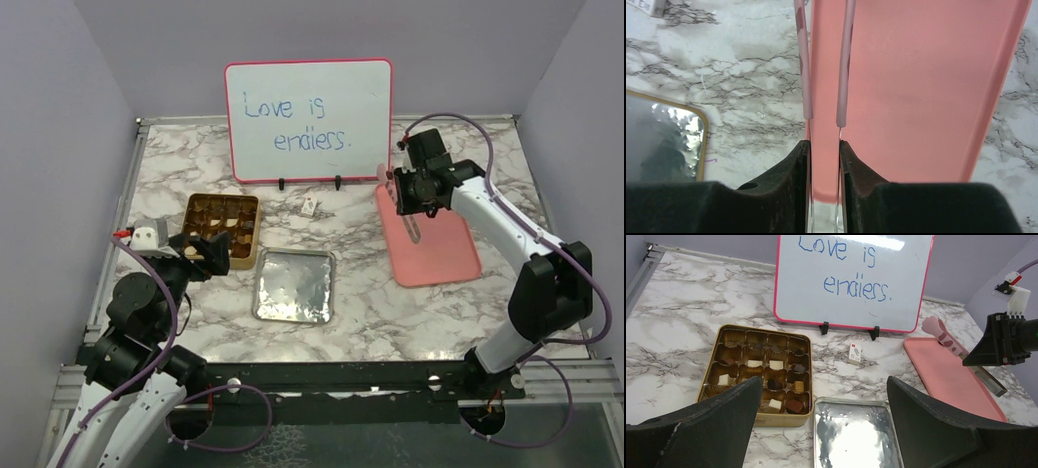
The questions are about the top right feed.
The camera is separated from the pink tray at (917, 97) by 0.255 m.
The camera is separated from the spot at (886, 83) by 0.252 m.
The camera is separated from the spot at (1022, 213) by 0.306 m.
The camera is separated from the spot at (999, 23) by 0.227 m.
The camera is separated from the spot at (882, 67) by 0.246 m.
